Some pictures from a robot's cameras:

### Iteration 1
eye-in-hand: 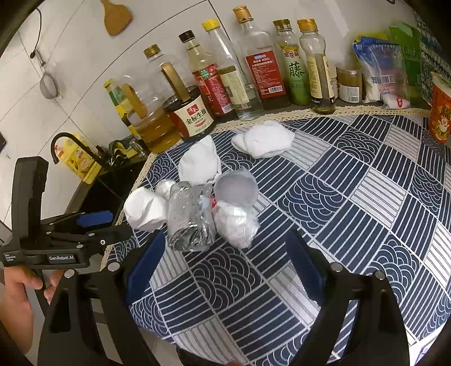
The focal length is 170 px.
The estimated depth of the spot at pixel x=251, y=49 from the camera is 267 mm.
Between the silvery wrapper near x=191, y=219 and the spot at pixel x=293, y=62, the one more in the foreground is the silvery wrapper near x=191, y=219.

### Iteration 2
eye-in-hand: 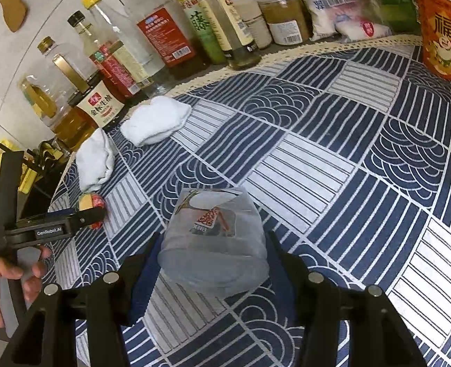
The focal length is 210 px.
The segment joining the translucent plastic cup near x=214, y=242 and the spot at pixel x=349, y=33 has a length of 341 mm.
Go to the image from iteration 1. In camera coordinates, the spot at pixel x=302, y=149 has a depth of 262 mm.

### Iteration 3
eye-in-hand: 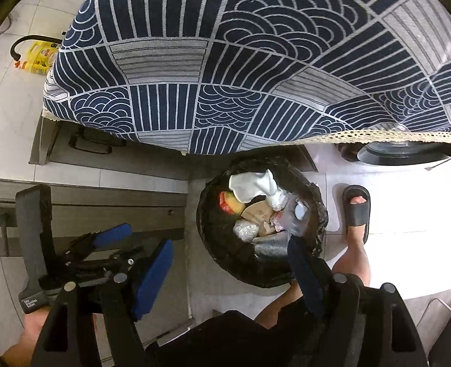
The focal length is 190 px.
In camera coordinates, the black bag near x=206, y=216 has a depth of 394 mm.
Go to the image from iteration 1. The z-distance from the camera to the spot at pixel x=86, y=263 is 103 mm.
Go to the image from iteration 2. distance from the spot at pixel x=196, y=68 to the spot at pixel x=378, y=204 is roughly 351 mm
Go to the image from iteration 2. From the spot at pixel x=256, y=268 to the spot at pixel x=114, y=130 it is 405 mm.
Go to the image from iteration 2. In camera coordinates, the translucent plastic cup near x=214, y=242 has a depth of 89 mm.
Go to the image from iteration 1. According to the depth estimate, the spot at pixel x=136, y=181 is 417 mm from the camera.
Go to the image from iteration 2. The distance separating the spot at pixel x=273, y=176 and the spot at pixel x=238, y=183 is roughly 32 mm.
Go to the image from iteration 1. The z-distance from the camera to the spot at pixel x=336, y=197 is 192 mm.
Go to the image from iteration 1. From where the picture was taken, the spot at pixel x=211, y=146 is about 292 mm away.
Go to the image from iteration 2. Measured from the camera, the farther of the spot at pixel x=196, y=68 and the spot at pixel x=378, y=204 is the spot at pixel x=196, y=68.
